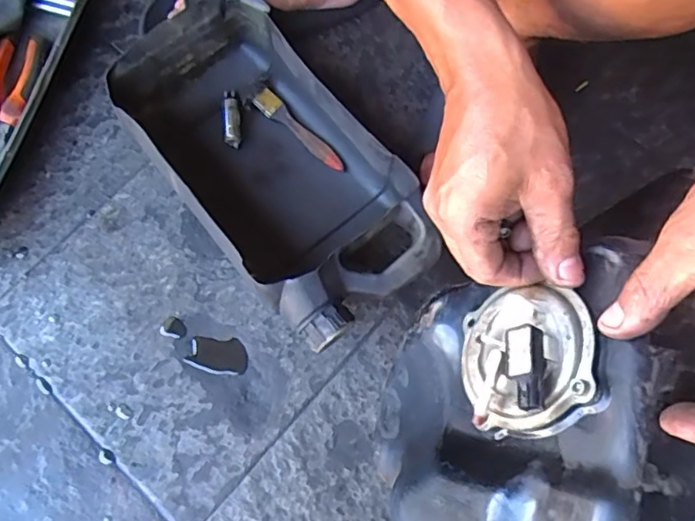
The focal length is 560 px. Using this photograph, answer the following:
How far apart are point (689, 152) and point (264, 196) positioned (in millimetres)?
456

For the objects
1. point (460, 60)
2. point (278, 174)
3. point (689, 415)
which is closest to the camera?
point (689, 415)

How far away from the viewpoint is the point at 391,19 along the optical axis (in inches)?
25.65

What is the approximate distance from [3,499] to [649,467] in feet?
1.710

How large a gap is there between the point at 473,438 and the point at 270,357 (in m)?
0.248

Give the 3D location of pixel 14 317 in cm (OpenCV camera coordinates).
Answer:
(-33.1, 5.6, 54.2)

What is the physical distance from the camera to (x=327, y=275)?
47.9 centimetres

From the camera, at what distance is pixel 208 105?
2.004 feet

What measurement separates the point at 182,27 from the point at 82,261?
0.255 m

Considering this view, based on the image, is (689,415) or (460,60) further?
(460,60)

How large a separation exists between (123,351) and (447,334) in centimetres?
32.1

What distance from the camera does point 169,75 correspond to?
0.560 m

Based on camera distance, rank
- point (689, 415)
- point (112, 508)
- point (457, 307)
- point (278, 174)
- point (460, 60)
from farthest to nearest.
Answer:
point (278, 174) > point (112, 508) > point (457, 307) > point (460, 60) > point (689, 415)

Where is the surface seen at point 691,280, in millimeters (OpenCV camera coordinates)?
(155, 8, 266)

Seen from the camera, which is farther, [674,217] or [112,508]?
[112,508]

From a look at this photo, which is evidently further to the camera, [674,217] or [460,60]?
[460,60]

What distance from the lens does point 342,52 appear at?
635 mm

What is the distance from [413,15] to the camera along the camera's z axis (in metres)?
0.336

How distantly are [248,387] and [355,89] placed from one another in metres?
0.338

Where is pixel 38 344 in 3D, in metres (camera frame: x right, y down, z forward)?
(-0.303, 0.082, 0.538)

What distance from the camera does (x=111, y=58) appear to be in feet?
2.044

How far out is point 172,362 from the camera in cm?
53.9

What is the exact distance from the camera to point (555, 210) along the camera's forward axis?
1.011ft
